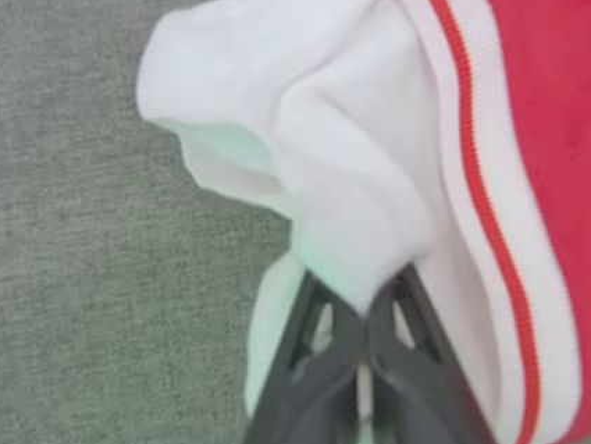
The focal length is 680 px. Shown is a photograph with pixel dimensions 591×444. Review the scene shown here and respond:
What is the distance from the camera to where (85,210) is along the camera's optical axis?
15.4 cm

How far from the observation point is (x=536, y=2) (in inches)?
5.32

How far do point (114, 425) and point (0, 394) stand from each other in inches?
0.96

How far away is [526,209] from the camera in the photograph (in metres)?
0.125

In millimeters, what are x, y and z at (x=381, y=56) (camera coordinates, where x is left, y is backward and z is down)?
(-16, -125, -31)

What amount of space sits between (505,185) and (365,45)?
3.7 cm

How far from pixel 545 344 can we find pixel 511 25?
63 millimetres

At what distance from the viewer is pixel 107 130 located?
0.155 meters

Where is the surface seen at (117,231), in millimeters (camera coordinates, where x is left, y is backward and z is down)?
(38, -154, 2)

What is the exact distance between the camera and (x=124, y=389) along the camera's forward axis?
0.152 metres

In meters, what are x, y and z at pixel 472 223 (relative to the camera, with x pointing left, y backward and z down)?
(-0.033, -0.123, 0.000)

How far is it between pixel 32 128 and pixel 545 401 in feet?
0.396

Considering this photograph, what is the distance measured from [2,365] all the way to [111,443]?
2.8 centimetres

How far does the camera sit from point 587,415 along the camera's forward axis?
0.418 feet

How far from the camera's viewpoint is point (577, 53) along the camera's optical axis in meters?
0.136

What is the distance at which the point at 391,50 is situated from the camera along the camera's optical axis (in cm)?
12.6

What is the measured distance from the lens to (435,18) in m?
0.129

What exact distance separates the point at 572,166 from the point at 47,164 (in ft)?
0.366
